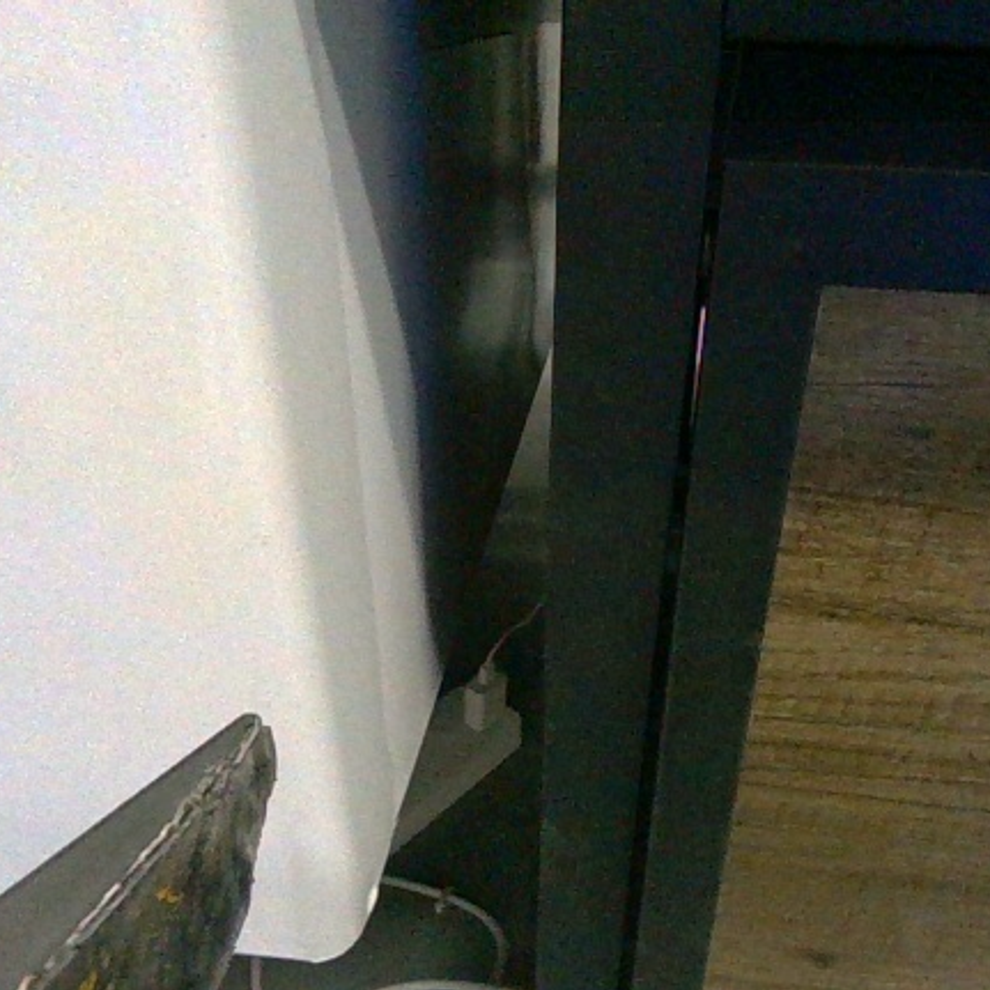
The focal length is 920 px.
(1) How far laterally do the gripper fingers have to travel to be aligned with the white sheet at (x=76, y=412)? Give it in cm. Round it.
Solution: 12 centimetres left.
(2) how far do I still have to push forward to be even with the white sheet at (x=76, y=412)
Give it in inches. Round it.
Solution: 5 inches along the approach axis.
